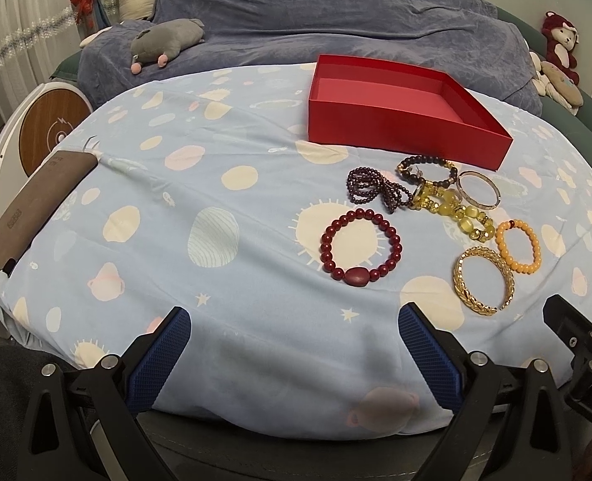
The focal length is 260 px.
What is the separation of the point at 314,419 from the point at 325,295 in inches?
3.05

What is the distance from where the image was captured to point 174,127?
0.303 meters

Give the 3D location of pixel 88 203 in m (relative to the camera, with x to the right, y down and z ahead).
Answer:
(-0.237, -0.040, 0.220)

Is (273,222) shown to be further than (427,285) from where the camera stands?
Yes

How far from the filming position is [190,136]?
28.1cm

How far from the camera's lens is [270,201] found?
0.687 feet

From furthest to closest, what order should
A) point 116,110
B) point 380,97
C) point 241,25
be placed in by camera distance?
point 241,25 > point 116,110 > point 380,97

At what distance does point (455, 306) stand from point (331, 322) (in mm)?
89

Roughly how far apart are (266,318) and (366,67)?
1.429 feet

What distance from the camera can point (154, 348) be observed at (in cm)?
7.5

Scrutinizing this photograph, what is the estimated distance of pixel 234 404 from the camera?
11.9 centimetres

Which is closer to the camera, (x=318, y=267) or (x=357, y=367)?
(x=357, y=367)

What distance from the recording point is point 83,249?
18.2 cm

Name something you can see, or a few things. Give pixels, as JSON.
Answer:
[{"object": "red box", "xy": [400, 106]}]

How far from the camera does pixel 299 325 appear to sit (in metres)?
0.148

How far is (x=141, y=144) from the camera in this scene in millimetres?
285

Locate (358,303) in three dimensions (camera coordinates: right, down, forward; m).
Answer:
(0.039, 0.040, 0.155)

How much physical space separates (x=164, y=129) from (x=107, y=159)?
0.306ft
